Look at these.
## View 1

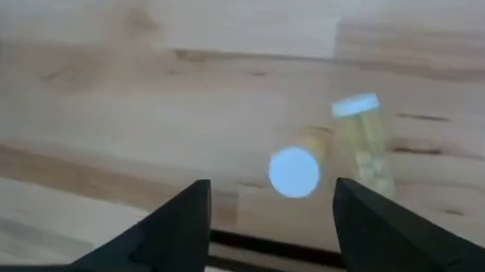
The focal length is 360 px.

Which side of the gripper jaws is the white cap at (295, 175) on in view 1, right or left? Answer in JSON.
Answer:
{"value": "right"}
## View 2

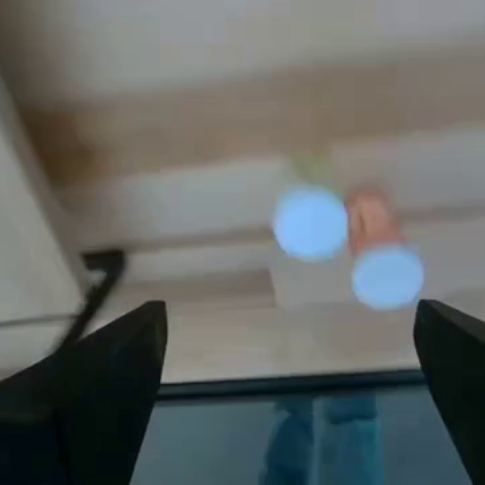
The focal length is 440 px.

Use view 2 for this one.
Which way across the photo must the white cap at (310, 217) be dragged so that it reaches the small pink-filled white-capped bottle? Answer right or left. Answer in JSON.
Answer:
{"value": "right"}
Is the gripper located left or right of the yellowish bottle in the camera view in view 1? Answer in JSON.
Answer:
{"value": "left"}
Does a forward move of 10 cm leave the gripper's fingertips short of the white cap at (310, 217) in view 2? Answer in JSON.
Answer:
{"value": false}
